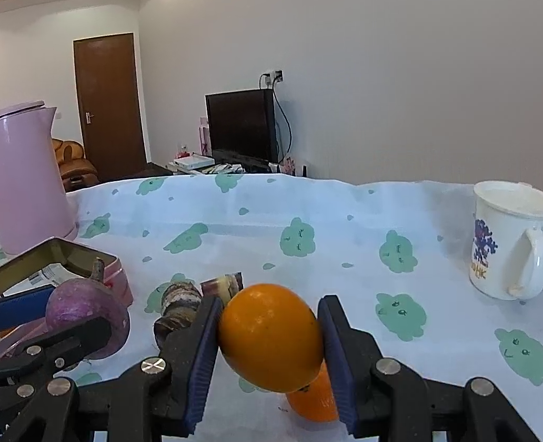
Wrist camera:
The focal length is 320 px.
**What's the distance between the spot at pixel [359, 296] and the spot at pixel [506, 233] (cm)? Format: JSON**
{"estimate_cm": 15}

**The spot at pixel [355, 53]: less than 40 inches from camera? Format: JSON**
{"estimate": false}

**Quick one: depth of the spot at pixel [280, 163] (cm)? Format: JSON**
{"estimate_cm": 191}

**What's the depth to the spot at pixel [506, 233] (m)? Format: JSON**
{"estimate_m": 0.23}

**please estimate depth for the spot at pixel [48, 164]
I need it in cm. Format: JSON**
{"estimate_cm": 40}

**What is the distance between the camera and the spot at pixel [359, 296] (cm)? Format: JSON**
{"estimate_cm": 29}

